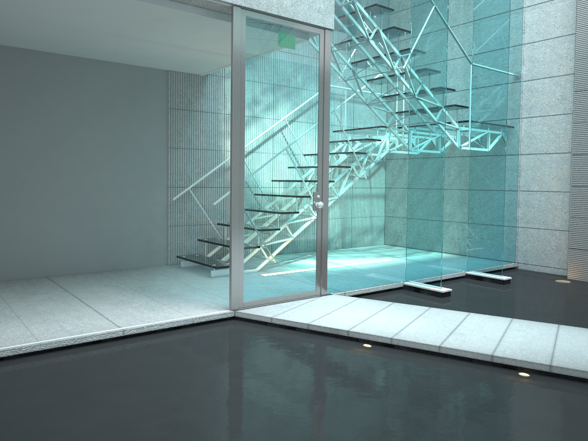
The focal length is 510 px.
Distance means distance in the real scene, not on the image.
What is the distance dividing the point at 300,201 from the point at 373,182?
79 cm

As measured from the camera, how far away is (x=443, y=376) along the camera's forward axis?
8.17ft

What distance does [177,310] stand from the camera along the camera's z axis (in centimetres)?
344

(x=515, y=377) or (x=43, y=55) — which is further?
(x=43, y=55)

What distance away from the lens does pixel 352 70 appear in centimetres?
406

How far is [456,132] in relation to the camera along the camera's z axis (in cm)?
494

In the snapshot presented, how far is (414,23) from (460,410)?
337 centimetres

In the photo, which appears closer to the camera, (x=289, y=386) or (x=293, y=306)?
(x=289, y=386)

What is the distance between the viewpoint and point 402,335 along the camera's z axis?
294 centimetres

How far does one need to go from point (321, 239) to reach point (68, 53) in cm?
283

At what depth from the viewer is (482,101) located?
16.3 feet

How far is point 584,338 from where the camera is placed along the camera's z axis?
2.93 metres

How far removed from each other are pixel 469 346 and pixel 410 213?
6.15 feet

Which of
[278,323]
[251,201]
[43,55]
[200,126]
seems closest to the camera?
[278,323]

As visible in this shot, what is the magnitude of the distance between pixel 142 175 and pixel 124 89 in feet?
2.79

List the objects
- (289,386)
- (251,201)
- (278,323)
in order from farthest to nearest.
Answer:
(251,201), (278,323), (289,386)

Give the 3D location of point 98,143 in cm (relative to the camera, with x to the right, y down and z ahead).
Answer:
(-185, -56, 480)

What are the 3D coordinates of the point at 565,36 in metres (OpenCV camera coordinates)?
(2.81, -1.72, 5.25)

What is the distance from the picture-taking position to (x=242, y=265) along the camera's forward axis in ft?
11.5

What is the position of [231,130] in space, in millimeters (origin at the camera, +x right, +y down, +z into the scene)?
(-422, -485, 3415)

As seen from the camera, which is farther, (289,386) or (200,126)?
(200,126)

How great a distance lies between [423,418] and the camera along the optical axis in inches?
80.4

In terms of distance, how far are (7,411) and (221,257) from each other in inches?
143
